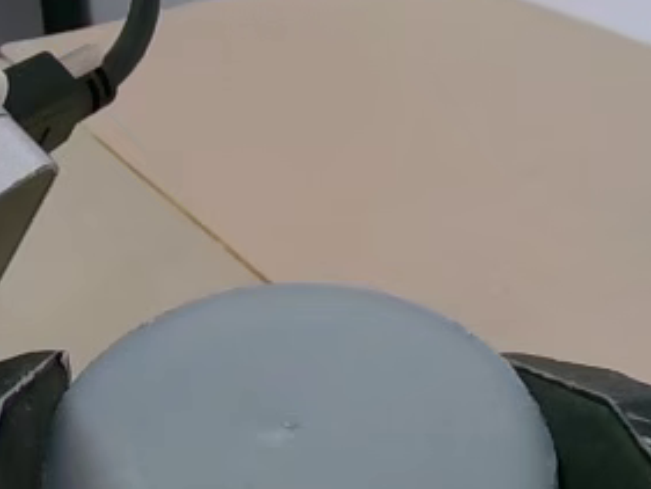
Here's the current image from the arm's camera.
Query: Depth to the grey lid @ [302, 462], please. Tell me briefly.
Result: It's roughly 8 centimeters from the lens.
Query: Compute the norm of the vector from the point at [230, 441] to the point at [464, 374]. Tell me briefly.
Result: About 2 centimeters apart.
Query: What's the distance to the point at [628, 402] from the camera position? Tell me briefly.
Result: Roughly 8 centimeters from the viewpoint.
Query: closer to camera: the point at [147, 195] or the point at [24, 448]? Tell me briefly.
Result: The point at [24, 448] sits closer.
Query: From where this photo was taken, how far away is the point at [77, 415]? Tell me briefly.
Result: Estimated at 8 centimeters.
